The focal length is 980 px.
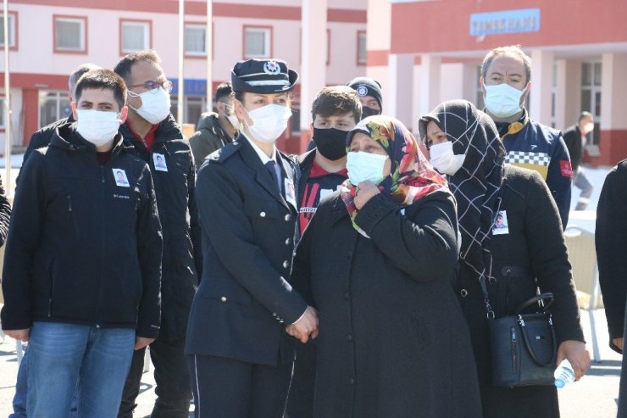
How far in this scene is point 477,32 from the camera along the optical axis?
30516mm

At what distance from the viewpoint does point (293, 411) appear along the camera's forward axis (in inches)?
189

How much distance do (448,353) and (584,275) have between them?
590cm

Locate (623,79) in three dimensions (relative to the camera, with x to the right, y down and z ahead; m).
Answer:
(9.81, -4.11, 31.12)

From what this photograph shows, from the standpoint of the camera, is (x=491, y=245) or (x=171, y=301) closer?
(x=491, y=245)

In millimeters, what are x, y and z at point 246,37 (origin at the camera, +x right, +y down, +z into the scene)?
(-3202, -8239, 47281)

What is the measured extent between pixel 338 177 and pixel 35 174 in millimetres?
1617

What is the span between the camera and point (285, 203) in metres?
4.35

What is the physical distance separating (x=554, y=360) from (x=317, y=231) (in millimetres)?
1144

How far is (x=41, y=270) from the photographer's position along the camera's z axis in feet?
14.5

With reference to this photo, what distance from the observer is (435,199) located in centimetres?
393

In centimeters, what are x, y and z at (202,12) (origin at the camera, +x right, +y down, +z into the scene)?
(-521, -927, 4631)

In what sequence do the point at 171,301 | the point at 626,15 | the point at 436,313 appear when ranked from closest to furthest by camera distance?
the point at 436,313
the point at 171,301
the point at 626,15

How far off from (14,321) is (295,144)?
41.3 m

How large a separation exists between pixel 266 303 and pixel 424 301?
2.17 feet

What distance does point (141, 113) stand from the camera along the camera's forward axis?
531 cm

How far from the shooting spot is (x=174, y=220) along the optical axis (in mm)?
5273

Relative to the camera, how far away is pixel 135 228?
15.4 ft

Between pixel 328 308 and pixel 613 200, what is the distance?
1.38 m

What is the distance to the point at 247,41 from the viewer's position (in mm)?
47375

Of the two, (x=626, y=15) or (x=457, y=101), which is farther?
(x=626, y=15)

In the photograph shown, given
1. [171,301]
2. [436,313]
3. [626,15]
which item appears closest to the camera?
[436,313]
